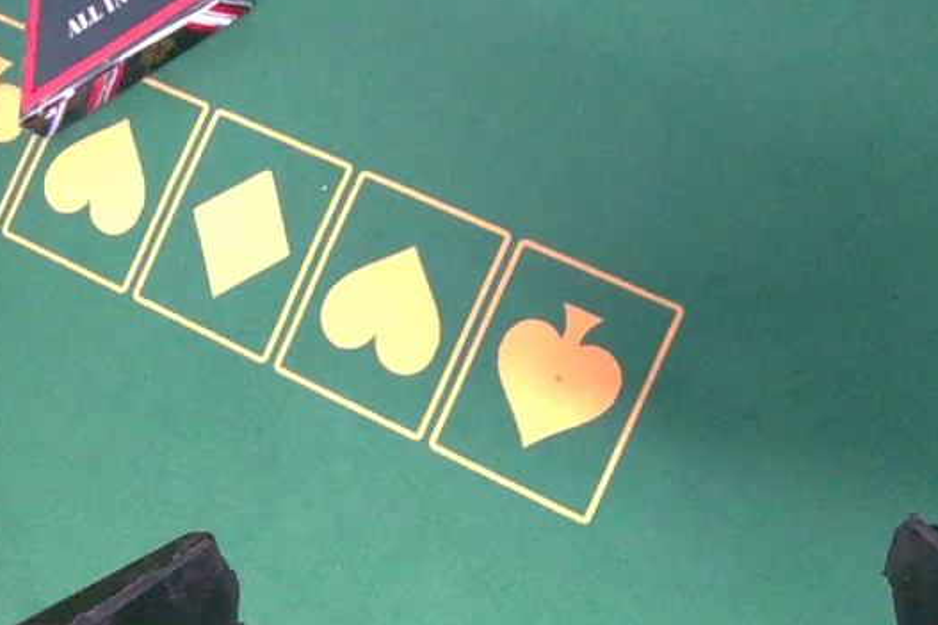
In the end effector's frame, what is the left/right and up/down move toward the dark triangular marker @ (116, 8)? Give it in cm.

left 11.5cm and up 6.8cm

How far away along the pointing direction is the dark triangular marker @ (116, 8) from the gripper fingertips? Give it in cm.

12.5cm

